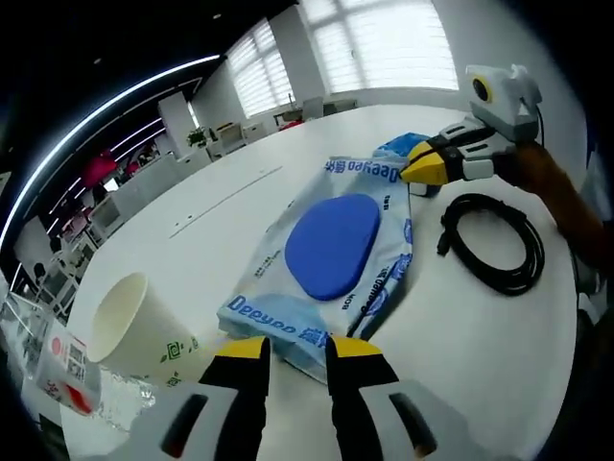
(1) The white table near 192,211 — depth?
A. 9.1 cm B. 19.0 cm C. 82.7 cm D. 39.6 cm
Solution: D
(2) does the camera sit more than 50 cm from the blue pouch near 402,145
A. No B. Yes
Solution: A
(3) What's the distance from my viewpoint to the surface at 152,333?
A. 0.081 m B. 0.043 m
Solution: A
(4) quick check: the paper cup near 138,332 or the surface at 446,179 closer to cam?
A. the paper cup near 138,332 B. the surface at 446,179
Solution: A
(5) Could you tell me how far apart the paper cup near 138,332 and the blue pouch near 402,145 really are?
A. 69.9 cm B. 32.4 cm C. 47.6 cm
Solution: B
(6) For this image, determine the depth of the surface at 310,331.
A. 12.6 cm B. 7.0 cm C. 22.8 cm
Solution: A
